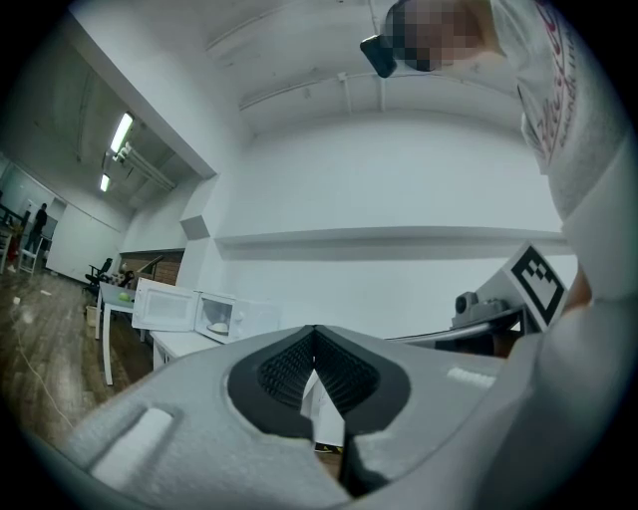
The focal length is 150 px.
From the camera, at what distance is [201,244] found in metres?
1.167

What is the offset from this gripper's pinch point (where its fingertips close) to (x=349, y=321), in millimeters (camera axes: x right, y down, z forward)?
(188, 362, 719)

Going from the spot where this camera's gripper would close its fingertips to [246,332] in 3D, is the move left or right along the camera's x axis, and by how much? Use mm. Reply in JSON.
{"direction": "left", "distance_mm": 329}

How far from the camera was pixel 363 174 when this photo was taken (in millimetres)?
1006

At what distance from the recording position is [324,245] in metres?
1.048

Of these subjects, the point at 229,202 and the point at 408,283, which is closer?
the point at 408,283

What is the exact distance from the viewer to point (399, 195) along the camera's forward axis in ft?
2.861

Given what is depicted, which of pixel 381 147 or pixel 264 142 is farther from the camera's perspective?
pixel 264 142

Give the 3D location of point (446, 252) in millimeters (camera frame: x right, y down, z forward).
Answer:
(844, 9, 799)

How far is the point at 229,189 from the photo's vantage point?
1357 millimetres

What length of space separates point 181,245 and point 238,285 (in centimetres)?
104.1

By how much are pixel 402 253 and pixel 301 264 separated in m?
0.676

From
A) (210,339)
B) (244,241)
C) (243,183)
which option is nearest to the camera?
(210,339)

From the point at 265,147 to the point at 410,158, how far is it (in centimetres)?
154.6

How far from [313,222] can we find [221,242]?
0.910m

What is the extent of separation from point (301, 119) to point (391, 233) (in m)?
1.867

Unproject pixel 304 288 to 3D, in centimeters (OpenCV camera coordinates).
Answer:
(-7.7, 24.7, 97.7)

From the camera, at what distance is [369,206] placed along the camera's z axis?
2.941 ft

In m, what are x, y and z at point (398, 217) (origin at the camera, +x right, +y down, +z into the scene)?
(0.490, -0.201, 0.822)

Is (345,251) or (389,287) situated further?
(345,251)

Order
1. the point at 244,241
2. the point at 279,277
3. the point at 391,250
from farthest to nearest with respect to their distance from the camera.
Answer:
the point at 244,241 → the point at 279,277 → the point at 391,250

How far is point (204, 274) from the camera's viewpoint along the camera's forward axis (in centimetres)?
108.6

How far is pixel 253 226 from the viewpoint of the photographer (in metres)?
1.087

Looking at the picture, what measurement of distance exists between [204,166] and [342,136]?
1.393 m

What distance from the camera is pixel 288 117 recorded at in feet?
5.086

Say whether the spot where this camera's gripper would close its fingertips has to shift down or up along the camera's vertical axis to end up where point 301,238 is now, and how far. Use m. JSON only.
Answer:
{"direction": "up", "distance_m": 0.144}

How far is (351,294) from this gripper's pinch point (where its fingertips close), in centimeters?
82.7
